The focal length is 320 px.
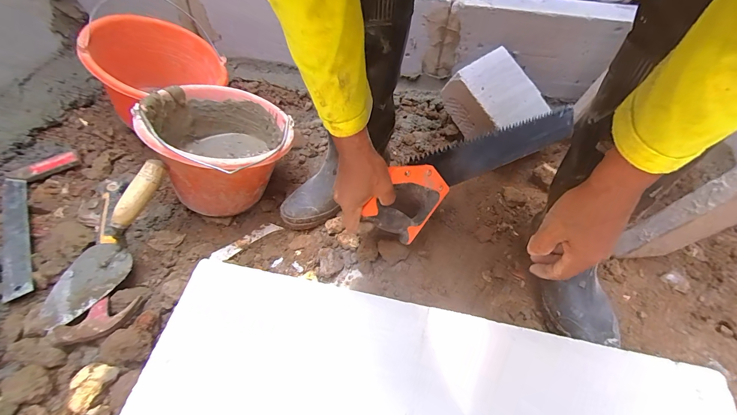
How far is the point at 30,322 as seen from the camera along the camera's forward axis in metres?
0.461

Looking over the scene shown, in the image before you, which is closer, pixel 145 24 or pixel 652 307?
pixel 652 307

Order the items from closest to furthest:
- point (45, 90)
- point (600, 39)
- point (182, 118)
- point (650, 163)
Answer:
point (650, 163), point (182, 118), point (600, 39), point (45, 90)

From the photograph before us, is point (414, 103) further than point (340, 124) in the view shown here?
Yes

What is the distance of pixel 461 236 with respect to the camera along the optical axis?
605 millimetres

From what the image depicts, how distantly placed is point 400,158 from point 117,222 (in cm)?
52.7

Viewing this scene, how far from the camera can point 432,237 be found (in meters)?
0.587

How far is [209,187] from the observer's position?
0.520 m

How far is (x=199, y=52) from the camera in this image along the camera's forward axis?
2.458 ft

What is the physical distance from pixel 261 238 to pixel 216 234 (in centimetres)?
8.3

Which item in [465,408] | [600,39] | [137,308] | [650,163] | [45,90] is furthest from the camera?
[45,90]

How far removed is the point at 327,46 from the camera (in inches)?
12.39

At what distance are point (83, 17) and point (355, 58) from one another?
95.5 centimetres

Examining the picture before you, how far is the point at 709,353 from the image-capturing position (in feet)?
1.481

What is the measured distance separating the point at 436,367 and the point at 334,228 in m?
0.300

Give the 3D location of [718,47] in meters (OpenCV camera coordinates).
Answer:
(0.232, -0.106, 0.213)

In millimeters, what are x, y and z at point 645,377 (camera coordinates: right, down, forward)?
(287, 176, 333)

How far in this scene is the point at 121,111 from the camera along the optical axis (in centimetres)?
67.7

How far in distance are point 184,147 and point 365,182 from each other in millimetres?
417

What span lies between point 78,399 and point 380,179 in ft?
1.547

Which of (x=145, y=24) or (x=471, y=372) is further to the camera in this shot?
(x=145, y=24)

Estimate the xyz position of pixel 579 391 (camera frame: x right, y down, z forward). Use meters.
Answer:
(0.214, 0.186, 0.326)

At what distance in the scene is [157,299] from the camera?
0.511m
